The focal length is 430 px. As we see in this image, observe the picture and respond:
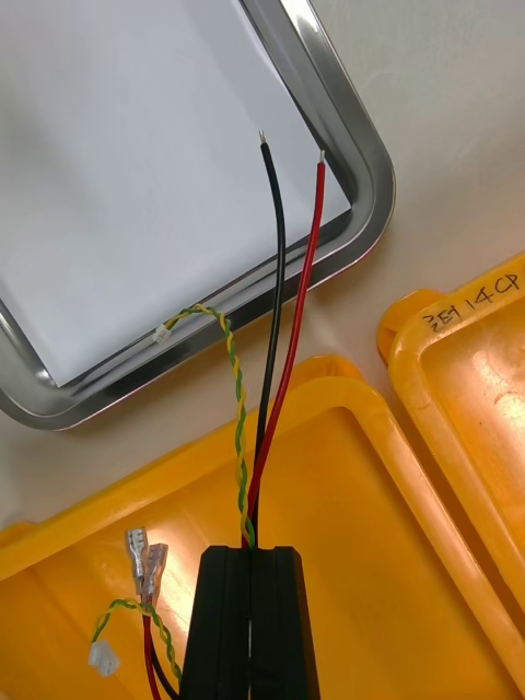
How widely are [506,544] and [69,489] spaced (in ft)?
0.890

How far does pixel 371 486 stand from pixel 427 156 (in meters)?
0.197

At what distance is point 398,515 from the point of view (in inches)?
10.98

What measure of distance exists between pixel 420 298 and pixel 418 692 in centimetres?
29.3

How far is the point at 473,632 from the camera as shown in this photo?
0.971 ft

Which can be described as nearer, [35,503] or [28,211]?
[28,211]

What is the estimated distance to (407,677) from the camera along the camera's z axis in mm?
311

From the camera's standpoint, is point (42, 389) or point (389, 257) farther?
point (42, 389)

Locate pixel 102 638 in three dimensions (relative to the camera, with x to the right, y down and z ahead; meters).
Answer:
(-0.118, 0.226, 0.333)

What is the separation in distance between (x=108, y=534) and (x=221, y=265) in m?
0.209

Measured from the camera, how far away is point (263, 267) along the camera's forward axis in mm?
246

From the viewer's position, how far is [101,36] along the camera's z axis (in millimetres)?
227

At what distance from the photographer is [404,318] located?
23.3 centimetres

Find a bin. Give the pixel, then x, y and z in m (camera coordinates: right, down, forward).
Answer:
(360, 525), at (0.071, 0.116, 0.284)

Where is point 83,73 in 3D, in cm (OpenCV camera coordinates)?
(-9.2, -15.0, 23.3)

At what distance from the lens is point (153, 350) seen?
0.249m

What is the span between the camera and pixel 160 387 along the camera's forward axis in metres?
0.277

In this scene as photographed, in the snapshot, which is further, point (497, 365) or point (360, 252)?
point (497, 365)
